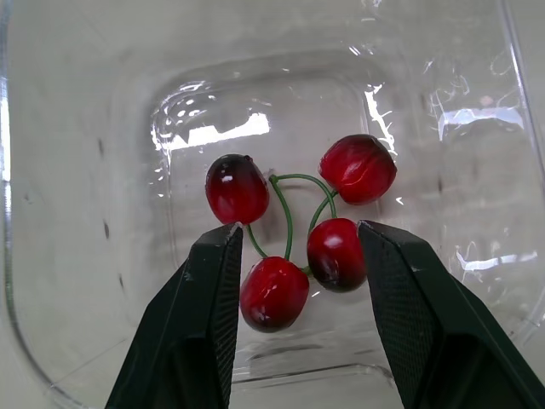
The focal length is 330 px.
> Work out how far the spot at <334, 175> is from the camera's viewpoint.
The camera is 14.4 cm from the spot at <334, 175>.
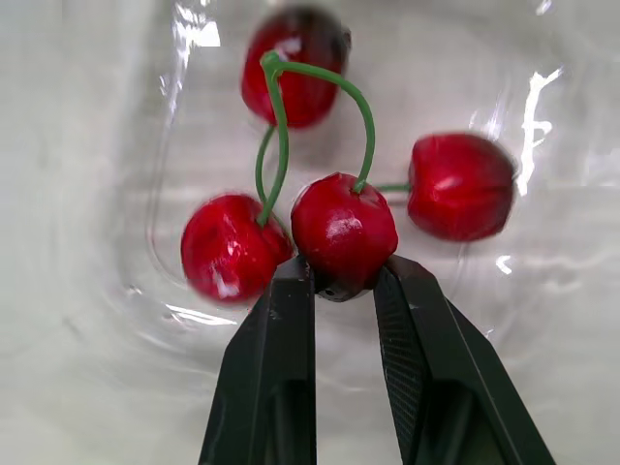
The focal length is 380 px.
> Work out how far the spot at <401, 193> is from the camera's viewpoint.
The camera is 12.1 cm from the spot at <401, 193>.
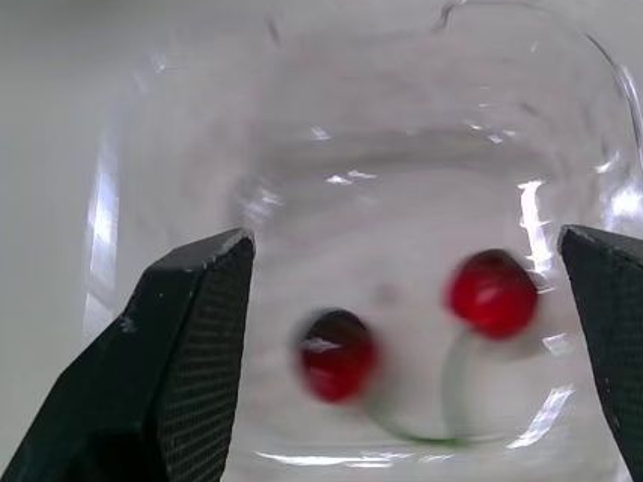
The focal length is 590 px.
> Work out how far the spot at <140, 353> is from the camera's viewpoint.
The camera is 6.7 cm from the spot at <140, 353>.
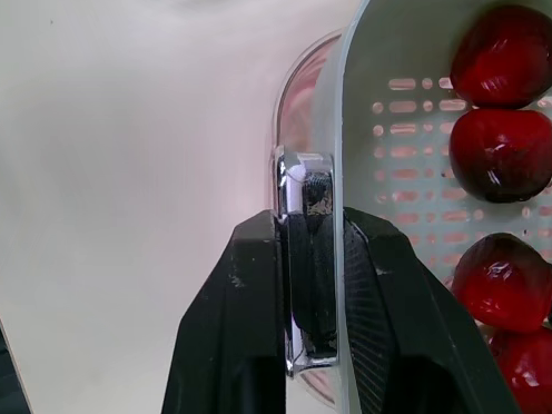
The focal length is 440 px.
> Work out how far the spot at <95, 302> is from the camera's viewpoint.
The camera is 23.5 cm from the spot at <95, 302>.
